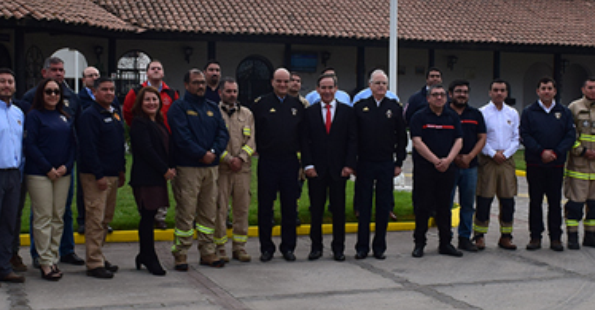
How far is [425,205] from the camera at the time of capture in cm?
961

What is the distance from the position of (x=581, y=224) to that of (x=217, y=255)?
563 centimetres

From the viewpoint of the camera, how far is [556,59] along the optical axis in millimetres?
29789

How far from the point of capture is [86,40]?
80.9 ft

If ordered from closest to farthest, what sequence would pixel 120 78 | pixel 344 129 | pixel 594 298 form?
pixel 594 298 < pixel 344 129 < pixel 120 78

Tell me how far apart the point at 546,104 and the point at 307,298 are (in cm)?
410

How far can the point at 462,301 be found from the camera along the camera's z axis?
7.45 m

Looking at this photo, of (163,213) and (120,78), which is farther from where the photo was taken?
(120,78)

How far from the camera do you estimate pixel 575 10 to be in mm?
31489

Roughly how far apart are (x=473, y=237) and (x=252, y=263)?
2.80 meters

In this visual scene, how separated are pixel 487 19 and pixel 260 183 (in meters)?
21.2

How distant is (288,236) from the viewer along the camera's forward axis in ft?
30.6

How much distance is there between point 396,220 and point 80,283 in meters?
4.95

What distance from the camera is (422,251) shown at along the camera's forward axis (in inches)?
377

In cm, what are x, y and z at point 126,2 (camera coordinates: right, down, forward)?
(-485, -433, 2474)

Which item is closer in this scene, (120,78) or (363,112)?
(363,112)

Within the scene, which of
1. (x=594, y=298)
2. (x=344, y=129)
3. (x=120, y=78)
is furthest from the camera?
(x=120, y=78)

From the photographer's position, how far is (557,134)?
32.4 ft

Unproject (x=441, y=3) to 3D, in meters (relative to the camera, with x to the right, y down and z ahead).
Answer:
(4.85, -5.10, 29.47)

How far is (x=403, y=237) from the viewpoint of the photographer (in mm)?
10978

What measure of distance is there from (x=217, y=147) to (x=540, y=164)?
3743 millimetres

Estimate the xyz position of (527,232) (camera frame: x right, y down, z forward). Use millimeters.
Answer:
(2969, 1006, 11341)

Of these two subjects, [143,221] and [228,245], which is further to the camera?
[228,245]
